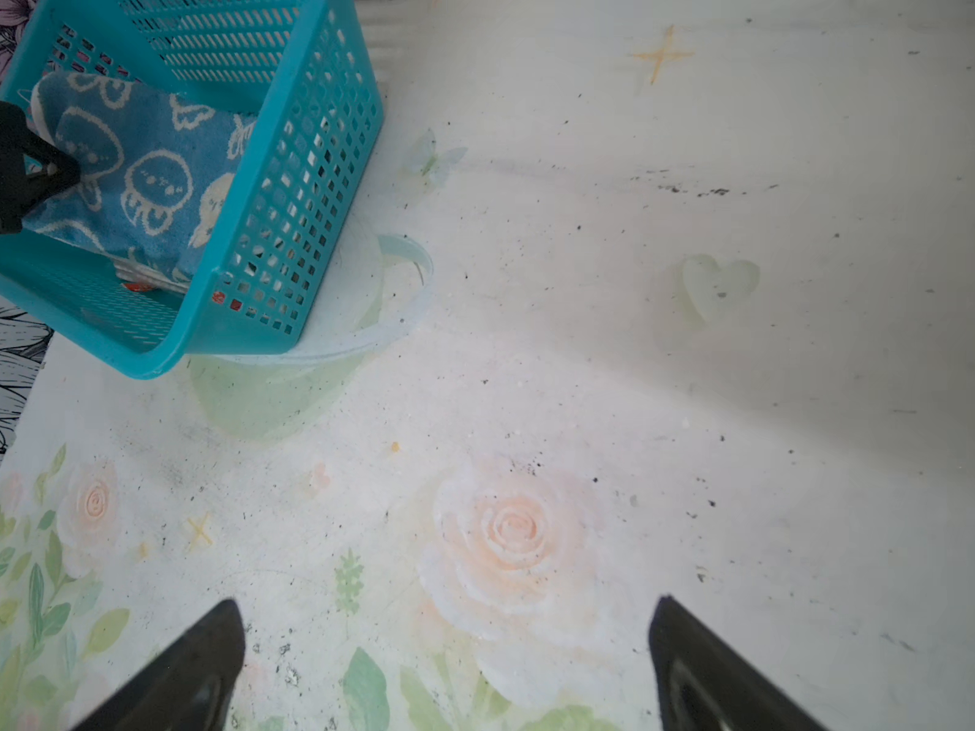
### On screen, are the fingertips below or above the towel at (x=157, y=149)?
below

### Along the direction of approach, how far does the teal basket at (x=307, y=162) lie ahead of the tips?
roughly 211 millimetres

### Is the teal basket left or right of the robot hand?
left

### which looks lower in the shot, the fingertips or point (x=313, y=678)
point (x=313, y=678)

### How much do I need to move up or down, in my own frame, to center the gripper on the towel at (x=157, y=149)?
95 millimetres up

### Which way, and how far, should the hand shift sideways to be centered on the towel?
232 millimetres to the left

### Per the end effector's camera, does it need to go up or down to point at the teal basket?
up

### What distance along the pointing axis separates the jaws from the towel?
roughly 320 millimetres

